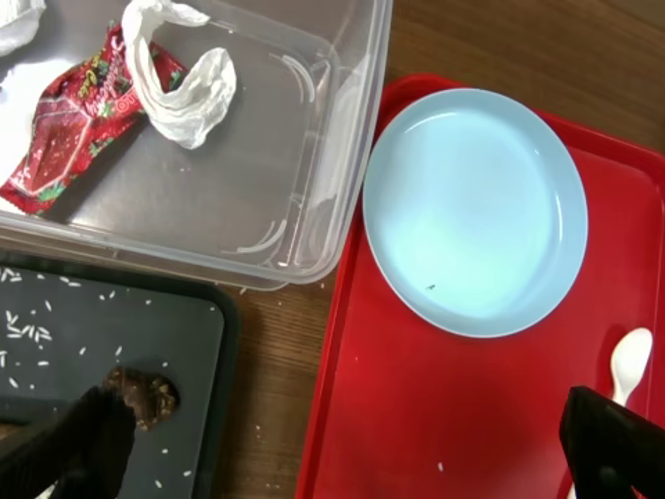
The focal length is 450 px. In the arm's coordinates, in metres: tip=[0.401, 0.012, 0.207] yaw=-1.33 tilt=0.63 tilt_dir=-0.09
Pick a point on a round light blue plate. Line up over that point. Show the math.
Round light blue plate: pixel (474, 200)
Going straight down, the gripper lands at: (269, 343)
Error right in the picture ≈ 0.154 m
Error up in the picture ≈ 0.108 m
Picture right, in the arm's axes = (cos(yaw), sin(yaw)) = (cos(-1.33), sin(-1.33)) = (0.238, -0.971)
Picture up, in the arm's axes = (-sin(yaw), cos(yaw)) = (0.971, 0.238)
Move = error right × picture right + error up × picture up = 0.154 × (0.238, -0.971) + 0.108 × (0.971, 0.238) = (0.142, -0.124) m
New position = tip + move = (0.401, 0.012) + (0.142, -0.124) = (0.543, -0.112) m
Length of the move = √(0.142² + (-0.124)²) = 0.189 m
Lined up to begin with (within 0.02 m)? 0.189 ≥ 0.02, so no
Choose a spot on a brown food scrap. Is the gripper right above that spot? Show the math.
Brown food scrap: pixel (147, 392)
Going straight down, the gripper lands at: (269, 343)
Error right in the picture ≈ -0.072 m
Error up in the picture ≈ -0.028 m
Picture right, in the arm's axes = (cos(yaw), sin(yaw)) = (cos(-1.33), sin(-1.33)) = (0.238, -0.971)
Picture up, in the arm's axes = (-sin(yaw), cos(yaw)) = (0.971, 0.238)
Move = error right × picture right + error up × picture up = -0.072 × (0.238, -0.971) + (-0.028) × (0.971, 0.238) = (-0.044, 0.063) m
New position = tip + move = (0.401, 0.012) + (-0.044, 0.063) = (0.357, 0.075) m
Length of the move = √((-0.044)² + 0.063²) = 0.077 m
Lined up (within 0.02 m)? 0.077 ≥ 0.02, so no
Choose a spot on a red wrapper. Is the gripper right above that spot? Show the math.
Red wrapper: pixel (89, 108)
Going straight down, the gripper lands at: (269, 343)
Error right in the picture ≈ -0.115 m
Error up in the picture ≈ 0.143 m
Picture right, in the arm's axes = (cos(yaw), sin(yaw)) = (cos(-1.33), sin(-1.33)) = (0.238, -0.971)
Picture up, in the arm's axes = (-sin(yaw), cos(yaw)) = (0.971, 0.238)
Move = error right × picture right + error up × picture up = -0.115 × (0.238, -0.971) + 0.143 × (0.971, 0.238) = (0.111, 0.146) m
New position = tip + move = (0.401, 0.012) + (0.111, 0.146) = (0.512, 0.158) m
Length of the move = √(0.111² + 0.146²) = 0.183 m
Lined up (within 0.02 m)? 0.183 ≥ 0.02, so no
